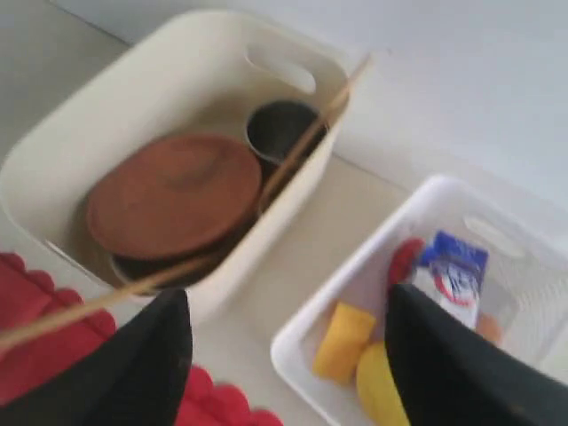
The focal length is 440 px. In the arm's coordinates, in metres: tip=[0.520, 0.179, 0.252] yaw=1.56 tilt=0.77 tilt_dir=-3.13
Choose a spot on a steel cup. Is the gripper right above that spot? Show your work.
Steel cup: at (282, 129)
Spot straight below the gripper: (281, 359)
Gap right in the image ≈ -0.002 m
Gap up in the image ≈ 0.199 m
Image right, in the arm's axes = (cos(yaw), sin(yaw)) = (cos(1.56), sin(1.56)) = (0.011, 1.000)
Image up, in the arm's axes = (-sin(yaw), cos(yaw)) = (-1.000, 0.011)
Move = gap right * image right + gap up * image up = -0.002 * (0.011, 1.000) + 0.199 * (-1.000, 0.011) = (-0.199, 0.000) m
Target = tip + move = (0.520, 0.179) + (-0.199, 0.000) = (0.321, 0.179) m
Length of the move = sqrt((-0.199)^2 + 0.000^2) = 0.199 m
Lined up (within 0.02 m)? 0.199 >= 0.02, so no
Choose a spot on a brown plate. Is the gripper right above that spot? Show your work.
Brown plate: at (173, 190)
Spot straight below the gripper: (281, 359)
Gap right in the image ≈ -0.095 m
Gap up in the image ≈ 0.137 m
Image right, in the arm's axes = (cos(yaw), sin(yaw)) = (cos(1.56), sin(1.56)) = (0.011, 1.000)
Image up, in the arm's axes = (-sin(yaw), cos(yaw)) = (-1.000, 0.011)
Move = gap right * image right + gap up * image up = -0.095 * (0.011, 1.000) + 0.137 * (-1.000, 0.011) = (-0.138, -0.093) m
Target = tip + move = (0.520, 0.179) + (-0.138, -0.093) = (0.382, 0.086) m
Length of the move = sqrt((-0.138)^2 + (-0.093)^2) = 0.166 m
Lined up (within 0.02 m)? 0.166 >= 0.02, so no
